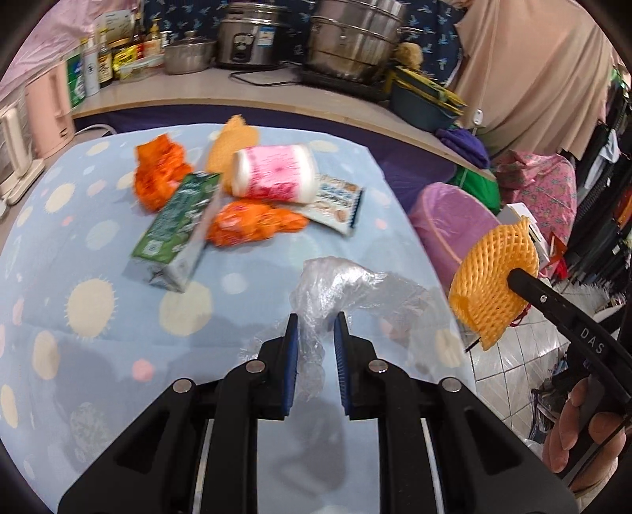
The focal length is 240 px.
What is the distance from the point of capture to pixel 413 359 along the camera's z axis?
21.9cm

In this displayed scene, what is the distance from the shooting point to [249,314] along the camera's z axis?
0.205 m

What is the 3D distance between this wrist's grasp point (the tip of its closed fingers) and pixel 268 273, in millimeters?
115

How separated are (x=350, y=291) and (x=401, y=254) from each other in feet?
0.684

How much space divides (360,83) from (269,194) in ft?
2.023

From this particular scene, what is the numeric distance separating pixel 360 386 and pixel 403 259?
0.251m

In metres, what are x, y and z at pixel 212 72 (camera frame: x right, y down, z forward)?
(-0.332, -0.587, 0.556)

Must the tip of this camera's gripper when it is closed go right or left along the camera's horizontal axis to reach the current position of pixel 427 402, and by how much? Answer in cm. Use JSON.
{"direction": "right", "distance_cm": 3.6}

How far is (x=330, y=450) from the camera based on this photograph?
0.149 m

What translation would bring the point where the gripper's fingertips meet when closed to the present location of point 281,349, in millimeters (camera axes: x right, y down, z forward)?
(-13, 1, -42)

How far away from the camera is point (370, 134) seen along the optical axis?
0.549 m

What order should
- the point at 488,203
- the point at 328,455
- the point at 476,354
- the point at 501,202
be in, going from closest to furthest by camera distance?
the point at 328,455 → the point at 488,203 → the point at 501,202 → the point at 476,354

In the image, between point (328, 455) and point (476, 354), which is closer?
point (328, 455)

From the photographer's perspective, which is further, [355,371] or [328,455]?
[328,455]

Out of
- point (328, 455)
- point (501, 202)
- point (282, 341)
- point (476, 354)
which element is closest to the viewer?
point (282, 341)

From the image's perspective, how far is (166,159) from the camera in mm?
250

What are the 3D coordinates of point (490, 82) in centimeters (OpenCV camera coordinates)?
(71.4, -71.3, 60.1)

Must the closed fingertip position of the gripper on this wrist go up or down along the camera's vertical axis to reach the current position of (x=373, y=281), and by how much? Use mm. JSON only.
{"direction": "up", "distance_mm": 22}

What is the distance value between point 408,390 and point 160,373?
0.186 m

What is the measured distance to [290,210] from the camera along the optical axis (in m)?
0.273

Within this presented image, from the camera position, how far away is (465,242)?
1.549ft

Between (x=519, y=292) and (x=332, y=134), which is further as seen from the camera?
(x=332, y=134)

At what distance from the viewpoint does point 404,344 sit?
226 millimetres

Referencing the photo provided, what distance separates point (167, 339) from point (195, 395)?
14.1 centimetres

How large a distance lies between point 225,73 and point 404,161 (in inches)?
24.31

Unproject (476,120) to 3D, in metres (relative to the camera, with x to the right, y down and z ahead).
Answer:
(0.551, -0.468, 0.604)

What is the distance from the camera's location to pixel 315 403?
173 millimetres
